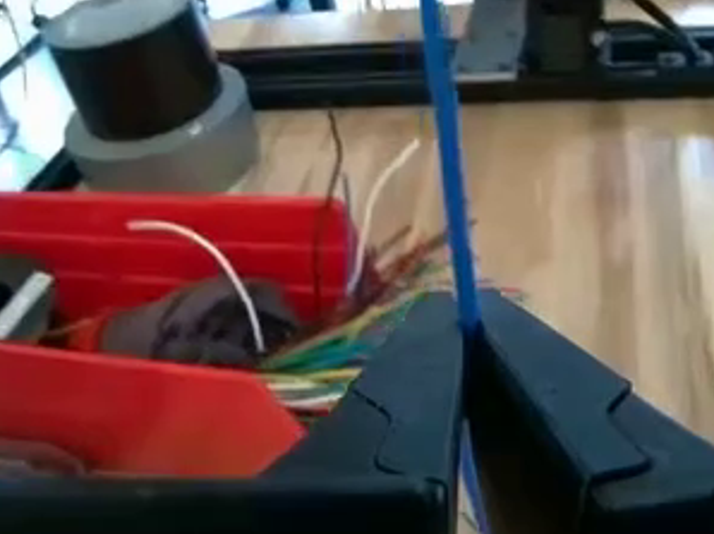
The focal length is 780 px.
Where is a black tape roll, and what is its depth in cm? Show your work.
Position in the image: (130, 44)
Endpoints: (69, 84), (205, 38)
Apparent span = √((205 - 69)² + (84 - 38)²) = 144 px
True span ≈ 9.2 cm
Distance from the camera = focal length · true span / apparent span = 780 · 9.2 / 144 = 49.8 cm
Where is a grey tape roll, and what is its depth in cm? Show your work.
Position in the image: (200, 156)
Endpoints: (85, 175), (252, 117)
Apparent span = √((252 - 85)² + (175 - 117)²) = 177 px
True span ≈ 12.0 cm
Distance from the camera = focal length · true span / apparent span = 780 · 12.0 / 177 = 52.9 cm
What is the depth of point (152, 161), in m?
0.507
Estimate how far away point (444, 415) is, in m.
0.068
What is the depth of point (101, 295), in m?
0.402
